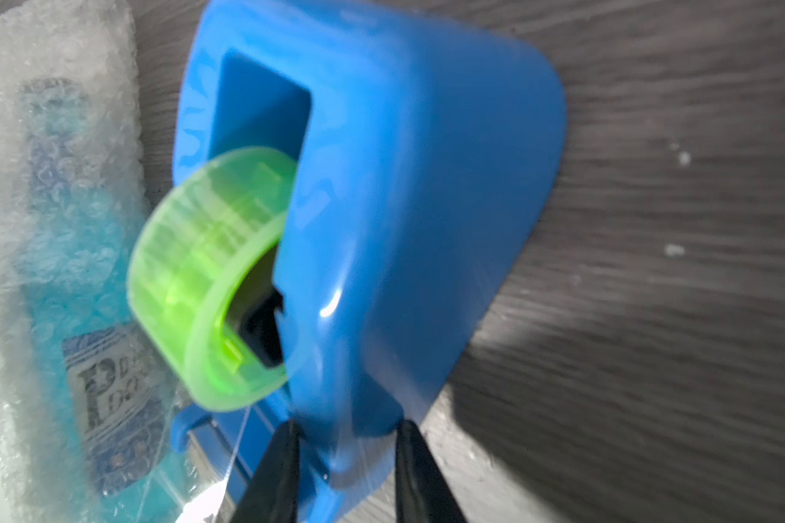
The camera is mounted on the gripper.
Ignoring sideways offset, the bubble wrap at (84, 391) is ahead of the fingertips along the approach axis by 5.7cm.
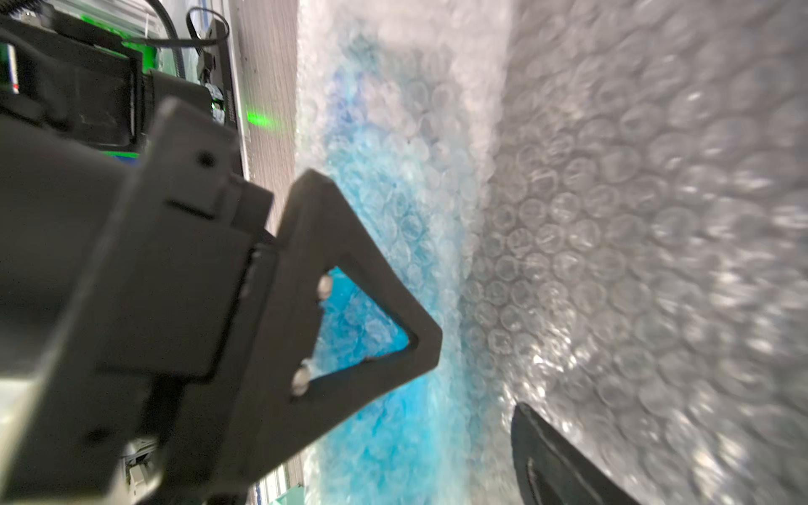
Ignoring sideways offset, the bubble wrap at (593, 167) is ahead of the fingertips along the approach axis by 3.3cm.
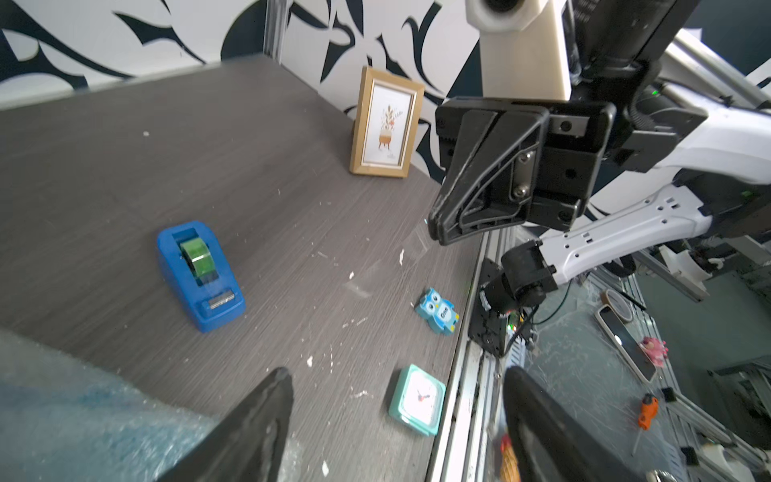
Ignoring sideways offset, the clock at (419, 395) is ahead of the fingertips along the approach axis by 16.5cm.
